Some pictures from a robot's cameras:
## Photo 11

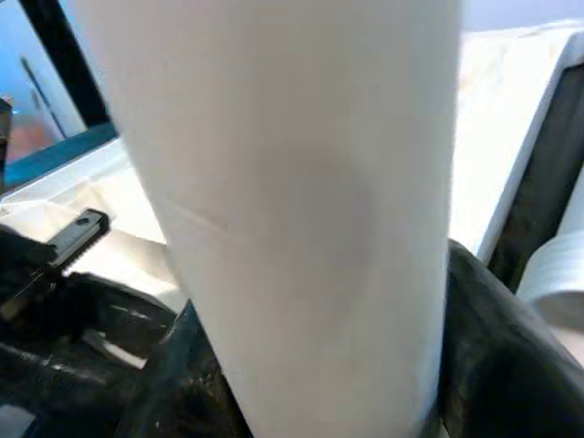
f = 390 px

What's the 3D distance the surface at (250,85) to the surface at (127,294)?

Roughly 12.0 centimetres in a straight line.

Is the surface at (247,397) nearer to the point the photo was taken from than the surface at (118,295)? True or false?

true

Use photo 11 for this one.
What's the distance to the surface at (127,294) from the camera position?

Close to 14.6 centimetres.

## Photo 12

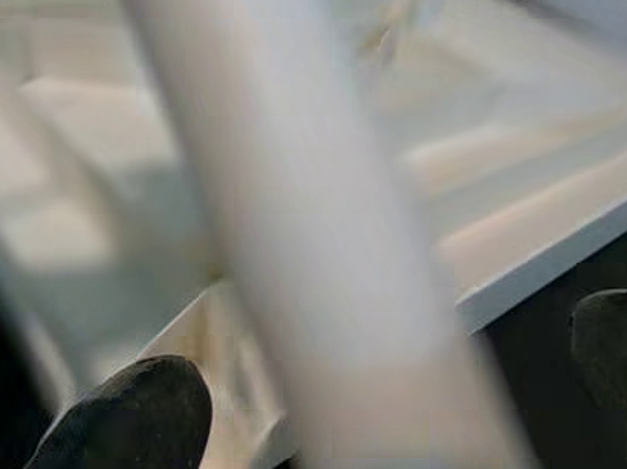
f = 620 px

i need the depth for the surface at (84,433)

Depth: 7.1 centimetres.

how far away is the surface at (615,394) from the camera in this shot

I'd estimate 8.3 centimetres.

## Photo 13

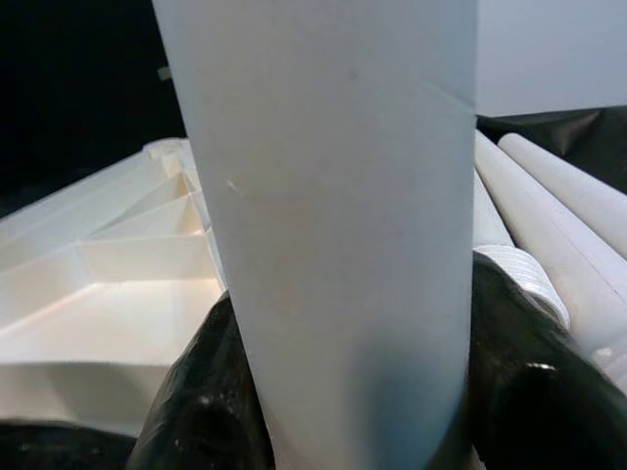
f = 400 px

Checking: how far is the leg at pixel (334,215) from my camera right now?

Somewhere near 5.2 centimetres.

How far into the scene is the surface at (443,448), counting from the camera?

Its depth is about 6.1 centimetres.

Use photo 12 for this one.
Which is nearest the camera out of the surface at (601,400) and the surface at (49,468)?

The nearer one is the surface at (49,468).

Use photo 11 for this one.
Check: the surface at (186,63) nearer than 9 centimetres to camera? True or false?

true

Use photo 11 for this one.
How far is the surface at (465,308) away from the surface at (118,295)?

Close to 12.5 centimetres.

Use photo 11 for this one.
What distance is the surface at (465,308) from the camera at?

Estimated at 6.1 centimetres.

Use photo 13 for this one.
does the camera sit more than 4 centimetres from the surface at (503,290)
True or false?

true

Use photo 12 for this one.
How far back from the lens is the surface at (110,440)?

7.2 centimetres from the camera.

